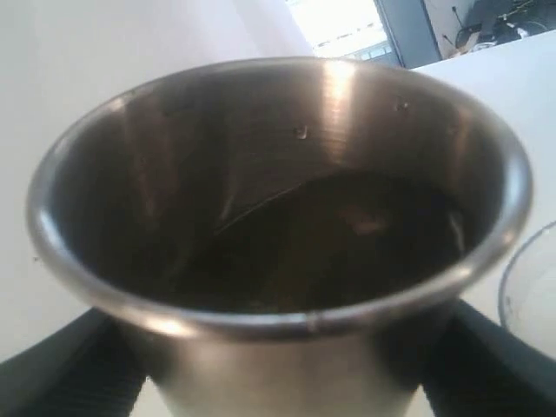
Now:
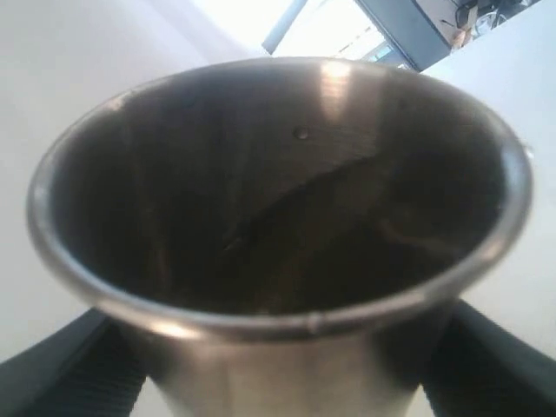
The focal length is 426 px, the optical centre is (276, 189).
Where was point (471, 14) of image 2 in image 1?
[471, 38]
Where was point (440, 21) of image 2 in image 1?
[442, 35]
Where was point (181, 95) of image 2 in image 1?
moved
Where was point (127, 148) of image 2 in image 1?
moved
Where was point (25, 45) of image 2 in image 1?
out of view
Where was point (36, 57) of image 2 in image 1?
out of view
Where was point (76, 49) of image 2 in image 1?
out of view
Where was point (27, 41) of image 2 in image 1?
out of view
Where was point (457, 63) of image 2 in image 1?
[452, 68]
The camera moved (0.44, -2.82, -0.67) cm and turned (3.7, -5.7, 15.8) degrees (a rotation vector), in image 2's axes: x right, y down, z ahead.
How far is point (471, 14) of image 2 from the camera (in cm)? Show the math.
Same point in image 1: (471, 38)
Lens distortion: small
Corrected for the turn = (471, 38) rotated by (-3.7, 5.7, -15.8) degrees = (472, 8)
Disparity in y = 8 − 14 = -6 px, too small to triangulate
Depth by eye ≈ 220.9 cm
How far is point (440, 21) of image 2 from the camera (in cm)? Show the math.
Same point in image 1: (442, 35)
Lens distortion: small
Corrected for the turn = (442, 35) rotated by (-3.7, 5.7, -15.8) degrees = (441, 14)
Disparity in y = 14 − 21 = -7 px, too small to triangulate
Depth by eye ≈ 220.0 cm
